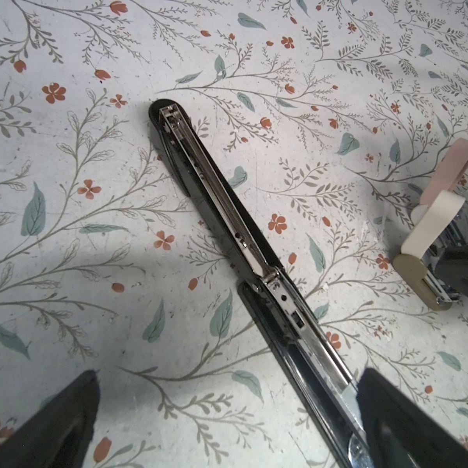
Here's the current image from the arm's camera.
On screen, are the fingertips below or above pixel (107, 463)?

above

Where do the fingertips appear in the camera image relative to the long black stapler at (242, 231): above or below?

below

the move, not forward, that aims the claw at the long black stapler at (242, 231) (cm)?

1.2 centimetres to the right; 0.8 centimetres up

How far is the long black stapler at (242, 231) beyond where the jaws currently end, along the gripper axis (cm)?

approximately 10.1 centimetres

